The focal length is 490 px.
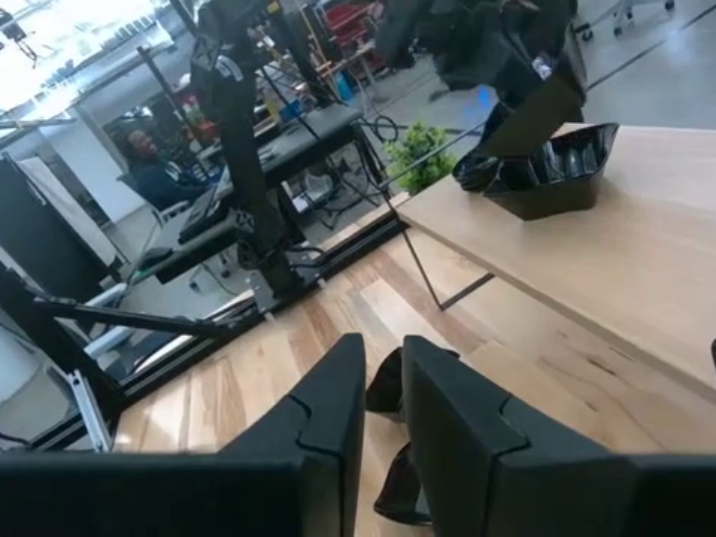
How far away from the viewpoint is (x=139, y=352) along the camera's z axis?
2.932 ft

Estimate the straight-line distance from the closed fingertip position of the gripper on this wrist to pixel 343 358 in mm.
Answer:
20

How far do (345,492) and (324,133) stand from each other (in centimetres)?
125.1

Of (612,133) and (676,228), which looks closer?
(676,228)

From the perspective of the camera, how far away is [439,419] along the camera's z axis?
0.080 metres

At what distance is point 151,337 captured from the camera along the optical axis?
904 mm

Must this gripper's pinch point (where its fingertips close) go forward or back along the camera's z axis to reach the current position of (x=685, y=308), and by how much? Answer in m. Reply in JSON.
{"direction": "forward", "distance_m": 0.139}

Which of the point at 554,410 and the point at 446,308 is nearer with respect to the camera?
the point at 554,410

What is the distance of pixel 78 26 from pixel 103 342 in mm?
3684

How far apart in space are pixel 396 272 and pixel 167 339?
0.453 m

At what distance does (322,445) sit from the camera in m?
0.060

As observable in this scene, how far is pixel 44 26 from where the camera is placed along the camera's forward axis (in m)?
3.429

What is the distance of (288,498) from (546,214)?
379 mm

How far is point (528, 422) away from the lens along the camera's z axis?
0.067 meters

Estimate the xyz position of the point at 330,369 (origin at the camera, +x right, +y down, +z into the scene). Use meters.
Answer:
(-0.005, 0.018, 0.086)

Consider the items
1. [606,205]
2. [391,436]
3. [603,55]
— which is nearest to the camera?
[606,205]

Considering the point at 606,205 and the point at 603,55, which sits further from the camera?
the point at 603,55

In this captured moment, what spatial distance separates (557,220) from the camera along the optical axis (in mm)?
373

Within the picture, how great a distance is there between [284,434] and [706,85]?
3.087 metres

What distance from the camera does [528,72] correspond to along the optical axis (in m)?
0.352

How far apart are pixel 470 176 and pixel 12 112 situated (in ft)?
13.730

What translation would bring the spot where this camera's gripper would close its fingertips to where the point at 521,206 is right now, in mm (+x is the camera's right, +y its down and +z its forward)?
(120, -67, 271)

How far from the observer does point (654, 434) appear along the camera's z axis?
355mm

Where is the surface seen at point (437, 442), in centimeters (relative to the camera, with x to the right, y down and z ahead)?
(1.3, 2.9, 8.1)

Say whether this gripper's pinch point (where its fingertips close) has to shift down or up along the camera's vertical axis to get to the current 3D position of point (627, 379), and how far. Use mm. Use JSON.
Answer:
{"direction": "down", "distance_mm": 72}

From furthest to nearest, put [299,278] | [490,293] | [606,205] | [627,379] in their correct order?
1. [299,278]
2. [490,293]
3. [627,379]
4. [606,205]

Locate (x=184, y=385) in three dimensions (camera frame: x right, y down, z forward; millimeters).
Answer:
(-277, 187, 760)
